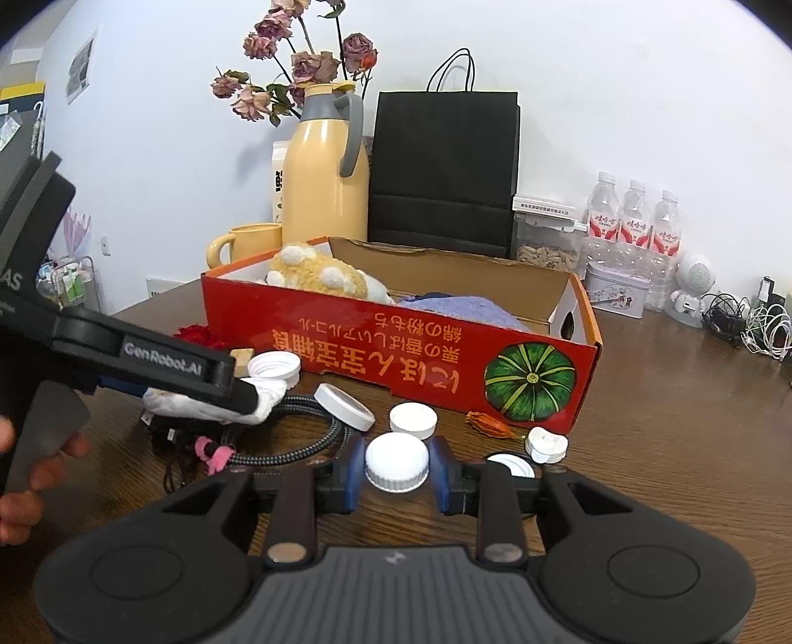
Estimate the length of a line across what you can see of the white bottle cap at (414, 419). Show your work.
Physical size ≈ 3.0 cm
Endpoints: (390, 412), (435, 426)
Size in the image = sqrt((435 - 390)^2 + (426 - 412)^2) = 47 px
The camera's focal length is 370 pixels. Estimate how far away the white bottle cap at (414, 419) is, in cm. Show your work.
Distance from the camera = focal length * physical size / size in the image = 370 * 3.0 / 47 = 23.6 cm
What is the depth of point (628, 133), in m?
0.481
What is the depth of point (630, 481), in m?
0.193
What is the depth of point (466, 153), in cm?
52.4
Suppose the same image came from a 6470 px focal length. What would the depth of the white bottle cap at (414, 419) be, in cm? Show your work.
Distance from the camera = focal length * physical size / size in the image = 6470 * 3.0 / 47 = 413.0 cm
